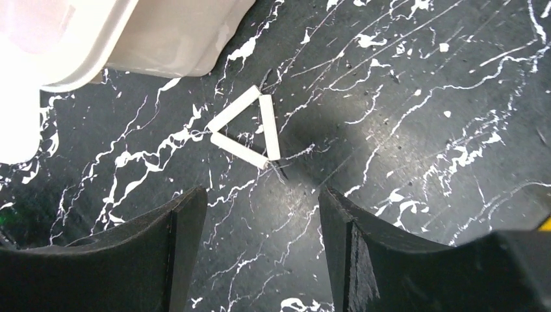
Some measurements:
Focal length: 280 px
**Is the camera closer to the spot at (5, 162) than to the spot at (470, 279)?
a) No b) Yes**
a

**Is the camera closer to the spot at (466, 93) than to the spot at (124, 246)?
a) No b) Yes**
a

**Is the camera closer to the spot at (358, 79) than to the spot at (267, 262)?
a) Yes b) No**
a

**If you stretched a string from the spot at (358, 79) straight to the spot at (466, 93), how long would it be?
a) 38 mm b) 78 mm**
b

**Tell me how far it is between the spot at (470, 279) and the spot at (5, 162).
a) 427 mm b) 269 mm**
a

**In the actual world, the spot at (124, 246) is how far from the spot at (169, 69)?
a) 215 mm b) 323 mm c) 143 mm**
c

